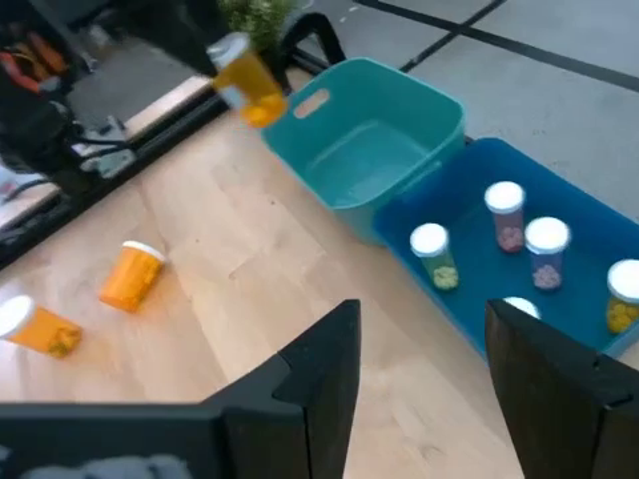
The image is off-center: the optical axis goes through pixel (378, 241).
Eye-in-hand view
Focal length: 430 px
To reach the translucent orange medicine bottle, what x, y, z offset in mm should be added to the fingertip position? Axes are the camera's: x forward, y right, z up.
(237, -118, 145)
